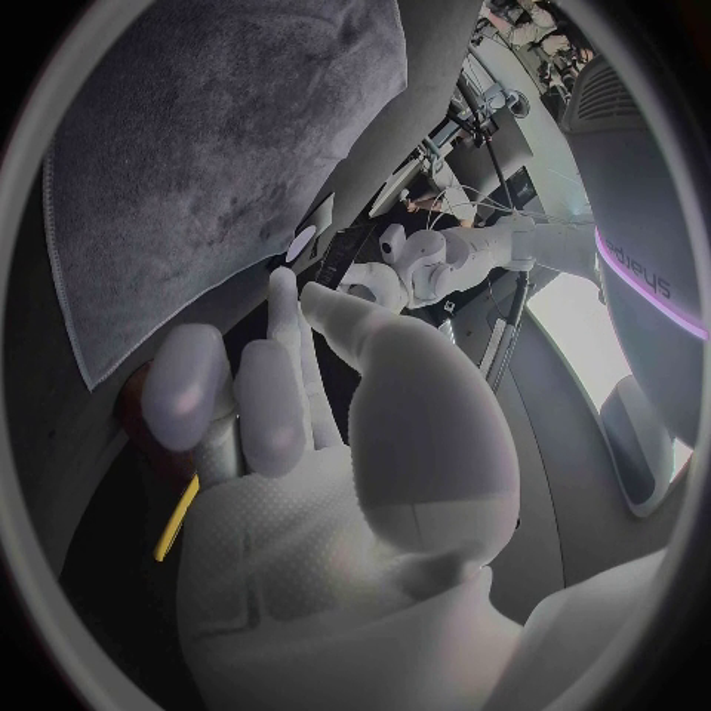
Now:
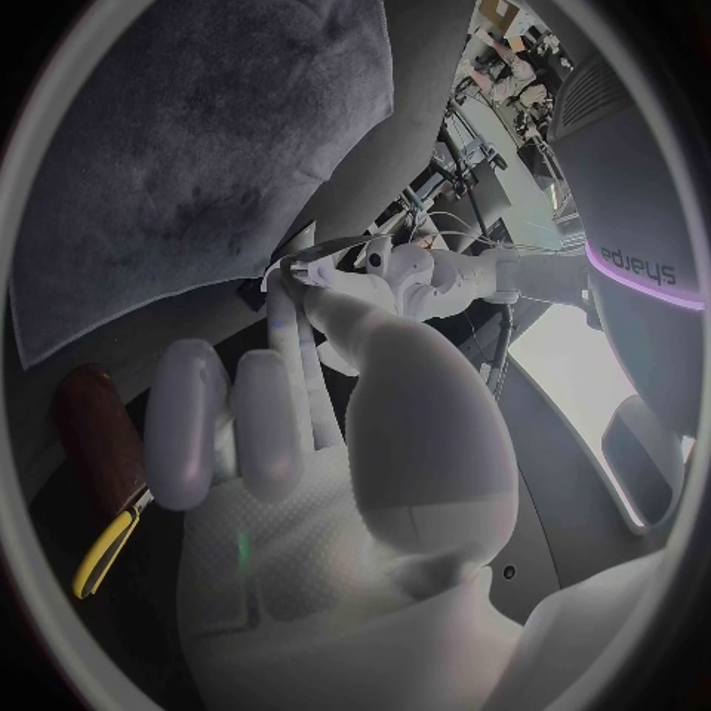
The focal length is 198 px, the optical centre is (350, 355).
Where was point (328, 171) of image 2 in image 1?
[345, 150]
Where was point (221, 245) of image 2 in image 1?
[254, 235]
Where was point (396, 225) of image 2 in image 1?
[412, 172]
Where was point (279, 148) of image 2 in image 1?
[302, 146]
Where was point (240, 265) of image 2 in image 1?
[269, 246]
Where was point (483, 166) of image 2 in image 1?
[503, 112]
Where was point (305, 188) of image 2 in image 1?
[325, 169]
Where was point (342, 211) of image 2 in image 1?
[359, 176]
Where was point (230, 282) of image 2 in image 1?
[260, 262]
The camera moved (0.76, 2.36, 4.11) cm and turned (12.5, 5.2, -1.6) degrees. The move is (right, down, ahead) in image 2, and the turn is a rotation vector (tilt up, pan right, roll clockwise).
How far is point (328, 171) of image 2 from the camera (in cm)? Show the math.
In image 1: (345, 150)
Lens distortion: too large to triangulate
Estimated depth ≈ 22.9 cm
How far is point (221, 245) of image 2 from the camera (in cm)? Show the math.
In image 1: (254, 235)
Lens distortion: too large to triangulate
Estimated depth ≈ 18.1 cm
